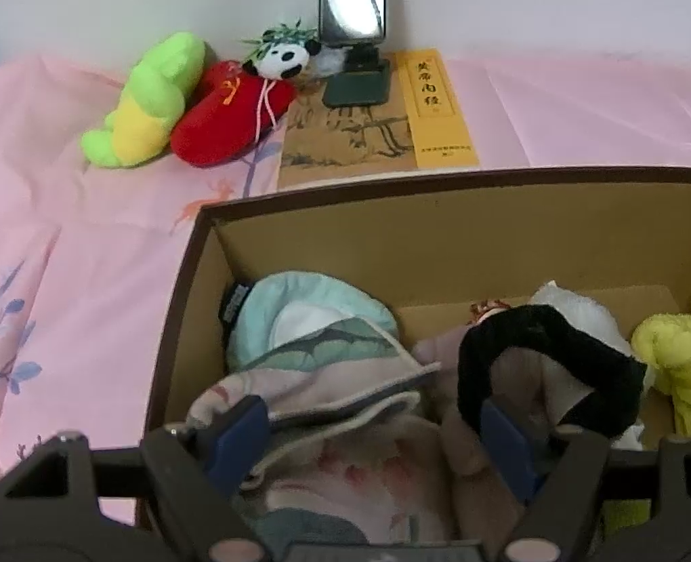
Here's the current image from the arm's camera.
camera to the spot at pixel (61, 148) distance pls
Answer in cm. 50.7 centimetres
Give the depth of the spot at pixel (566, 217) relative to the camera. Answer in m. 0.274 metres
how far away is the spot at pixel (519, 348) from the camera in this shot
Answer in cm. 22.1 centimetres
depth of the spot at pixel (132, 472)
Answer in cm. 8.8 centimetres
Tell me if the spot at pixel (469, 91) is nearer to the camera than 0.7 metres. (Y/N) Y
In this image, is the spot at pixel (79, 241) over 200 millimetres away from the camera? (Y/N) Y
